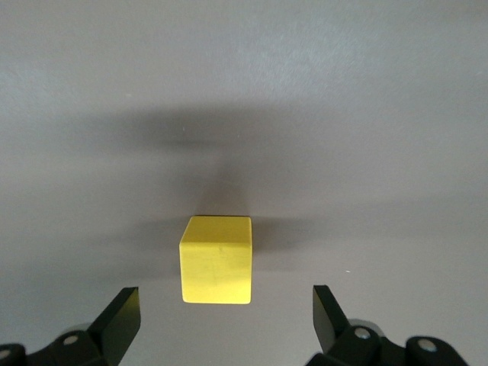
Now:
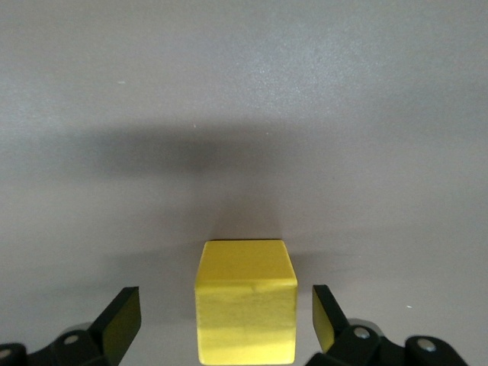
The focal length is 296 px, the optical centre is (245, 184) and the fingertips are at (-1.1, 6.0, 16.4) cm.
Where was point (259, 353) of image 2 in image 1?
[225, 295]
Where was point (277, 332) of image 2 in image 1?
[237, 280]
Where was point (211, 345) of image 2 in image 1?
[191, 289]
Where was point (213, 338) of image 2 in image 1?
[192, 283]
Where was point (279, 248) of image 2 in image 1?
[245, 222]
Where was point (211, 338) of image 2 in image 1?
[191, 283]
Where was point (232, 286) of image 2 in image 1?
[206, 247]
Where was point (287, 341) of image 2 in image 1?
[245, 288]
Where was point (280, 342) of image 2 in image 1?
[240, 288]
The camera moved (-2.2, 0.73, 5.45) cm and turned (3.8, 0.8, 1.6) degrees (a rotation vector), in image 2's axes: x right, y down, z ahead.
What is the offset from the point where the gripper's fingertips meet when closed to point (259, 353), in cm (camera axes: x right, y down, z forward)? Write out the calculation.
Match in image 1: (225, 295)
Lens distortion: small
Corrected for the turn = (225, 295) rotated by (-3.8, -0.8, -1.6) degrees = (224, 319)
Parallax in x = 224 − 259 = -35 px
Pixels from centre = 224 − 245 = -21 px
Depth = (focal length × move right − pixels from centre × move ahead) / parallax = (296 × (-2.2) − (-21) × 5.45) / (-35) = (-651.2 − (-114.45)) / (-35) = -536.75 / (-35) = 15.3 cm
Right of the camera = (x − centre x) × depth / focal length = (259 − 245) × 15.3 / 296 = 0.7 cm
Down from the camera = (y − centre y) × depth / focal length = (353 − 184) × 15.3 / 296 = 8.7 cm
From the fingertips = (right, down, depth) − fingertips = (0.7, 8.7, 15.3) − (-1.1, 6.0, 16.4) = (1.8, 2.7, -1.1) cm
Between the fingers? no
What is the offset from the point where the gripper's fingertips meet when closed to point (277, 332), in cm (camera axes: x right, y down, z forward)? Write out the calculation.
Match in image 1: (237, 280)
Lens distortion: small
Corrected for the turn = (237, 280) rotated by (-3.8, -0.8, -1.6) degrees = (236, 303)
Parallax in x = 236 − 277 = -41 px
Pixels from centre = 236 − 245 = -9 px
Depth = (focal length × move right − pixels from centre × move ahead) / parallax = (296 × (-2.2) − (-9) × 5.45) / (-41) = (-651.2 − (-49.05)) / (-41) = -602.15 / (-41) = 14.7 cm
Right of the camera = (x − centre x) × depth / focal length = (277 − 245) × 14.7 / 296 = 1.6 cm
Down from the camera = (y − centre y) × depth / focal length = (332 − 184) × 14.7 / 296 = 7.3 cm
From the fingertips = (right, down, depth) − fingertips = (1.6, 7.3, 14.7) − (-1.1, 6.0, 16.4) = (2.7, 1.3, -1.7) cm
Between the fingers? maybe
